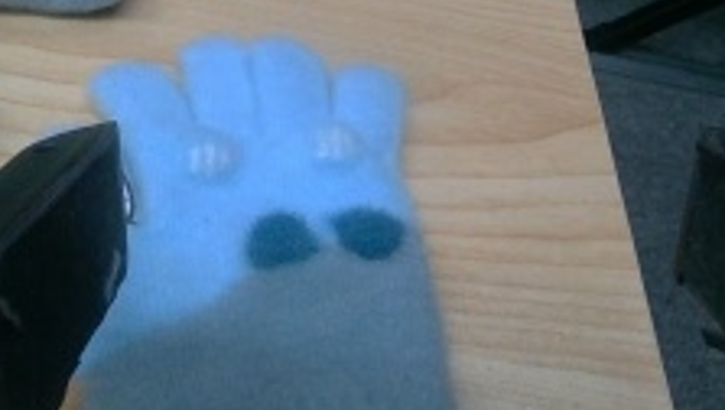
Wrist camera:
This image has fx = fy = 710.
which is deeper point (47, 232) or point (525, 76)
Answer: Point (525, 76)
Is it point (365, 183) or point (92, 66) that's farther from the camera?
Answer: Point (92, 66)
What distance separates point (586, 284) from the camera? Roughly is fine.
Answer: 16 centimeters
